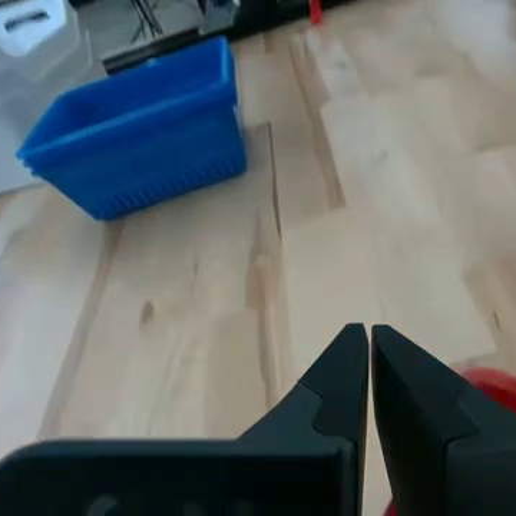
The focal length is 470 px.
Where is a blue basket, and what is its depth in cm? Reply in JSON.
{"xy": [132, 142], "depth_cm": 31.7}
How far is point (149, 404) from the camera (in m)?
0.218
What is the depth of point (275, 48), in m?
0.545
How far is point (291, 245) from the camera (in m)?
0.273
